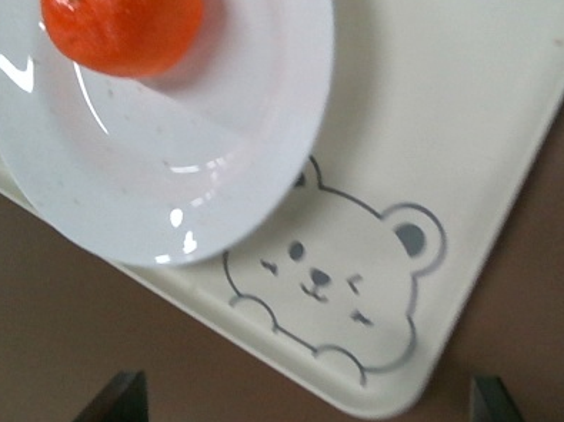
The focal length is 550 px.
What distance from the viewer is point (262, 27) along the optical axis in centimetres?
27.2

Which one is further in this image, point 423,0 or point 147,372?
point 147,372

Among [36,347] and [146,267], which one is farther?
[36,347]

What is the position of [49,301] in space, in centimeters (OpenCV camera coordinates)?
(-15.4, 6.0, 39.2)

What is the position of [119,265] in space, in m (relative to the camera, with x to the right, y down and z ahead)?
(-0.098, 0.033, 0.354)

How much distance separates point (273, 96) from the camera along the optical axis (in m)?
0.271

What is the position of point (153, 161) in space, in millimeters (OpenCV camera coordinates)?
(-70, -28, 316)

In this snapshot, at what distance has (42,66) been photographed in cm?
33.6

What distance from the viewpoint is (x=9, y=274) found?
407 mm

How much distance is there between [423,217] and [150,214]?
14.9cm

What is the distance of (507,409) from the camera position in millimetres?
125

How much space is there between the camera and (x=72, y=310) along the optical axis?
383 mm

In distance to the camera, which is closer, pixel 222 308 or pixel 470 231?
pixel 470 231

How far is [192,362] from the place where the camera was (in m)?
0.341

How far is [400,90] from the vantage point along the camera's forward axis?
0.828ft

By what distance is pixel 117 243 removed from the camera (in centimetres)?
32.1

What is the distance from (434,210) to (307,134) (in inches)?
2.70

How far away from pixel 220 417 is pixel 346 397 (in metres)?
0.088

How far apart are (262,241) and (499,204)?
125mm

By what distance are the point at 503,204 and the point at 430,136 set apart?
1.79 inches

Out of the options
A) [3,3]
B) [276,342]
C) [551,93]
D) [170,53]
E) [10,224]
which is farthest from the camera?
[10,224]

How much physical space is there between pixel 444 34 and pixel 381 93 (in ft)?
0.129

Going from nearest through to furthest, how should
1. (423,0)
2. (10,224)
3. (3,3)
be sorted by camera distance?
(423,0) < (3,3) < (10,224)
